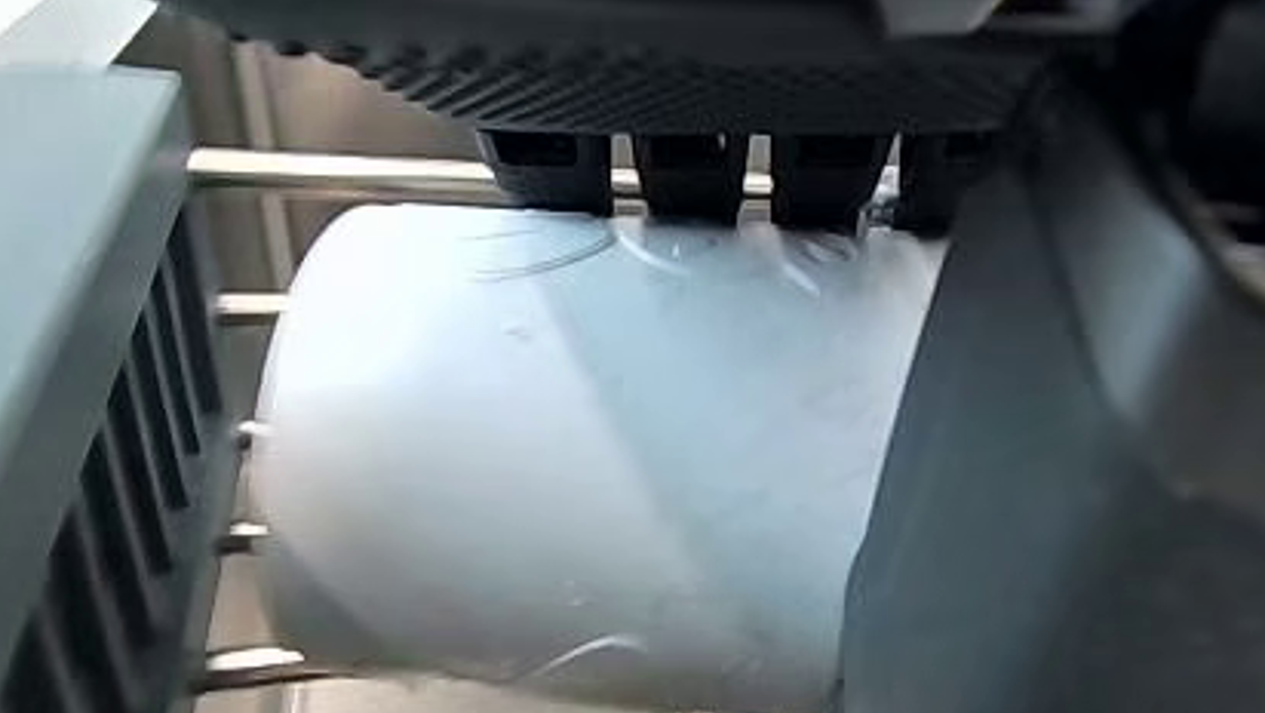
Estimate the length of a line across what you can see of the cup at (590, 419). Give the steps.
Actual size ~ 5.0 cm
Edges: (563, 699), (608, 240)
Apparent size = sqrt((608 - 563)**2 + (699 - 240)**2) = 461 px
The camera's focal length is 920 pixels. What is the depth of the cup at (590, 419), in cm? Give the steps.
Depth = focal length * actual size / apparent size = 920 * 5.0 / 461 = 10.0 cm
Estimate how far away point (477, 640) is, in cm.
9.3
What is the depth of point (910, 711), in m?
0.073
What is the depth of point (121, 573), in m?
0.097
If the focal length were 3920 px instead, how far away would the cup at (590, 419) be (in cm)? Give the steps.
Depth = focal length * actual size / apparent size = 3920 * 5.0 / 461 = 42.5 cm
